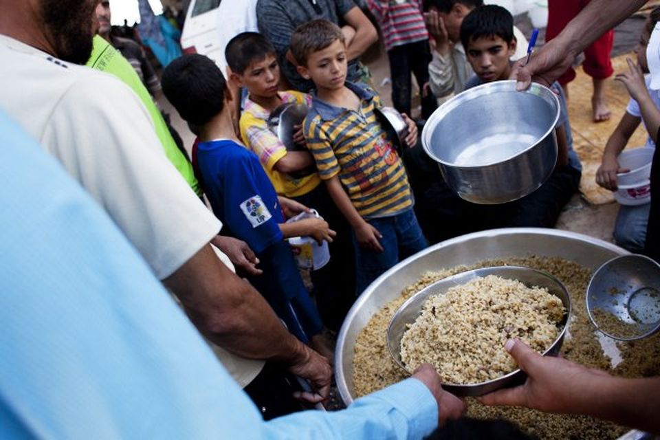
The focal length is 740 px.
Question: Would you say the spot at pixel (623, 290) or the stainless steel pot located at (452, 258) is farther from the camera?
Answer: The stainless steel pot located at (452, 258)

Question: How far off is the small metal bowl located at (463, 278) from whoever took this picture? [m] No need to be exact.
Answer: 1.5 m

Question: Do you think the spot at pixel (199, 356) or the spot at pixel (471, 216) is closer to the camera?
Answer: The spot at pixel (199, 356)

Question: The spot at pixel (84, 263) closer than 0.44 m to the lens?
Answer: No

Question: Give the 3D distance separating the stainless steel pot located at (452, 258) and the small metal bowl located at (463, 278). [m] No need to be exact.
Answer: 0.1 m

